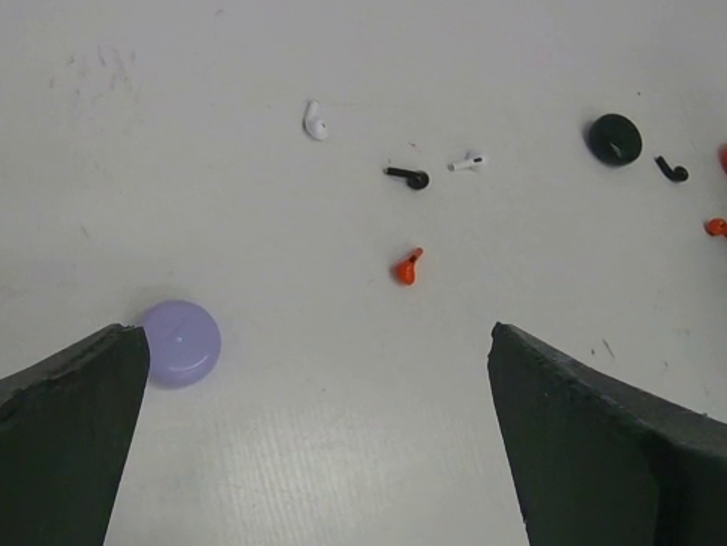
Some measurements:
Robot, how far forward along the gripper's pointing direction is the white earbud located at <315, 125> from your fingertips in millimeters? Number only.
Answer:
264
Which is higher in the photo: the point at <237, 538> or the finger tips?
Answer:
the finger tips
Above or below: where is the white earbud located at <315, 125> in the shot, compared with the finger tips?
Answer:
above
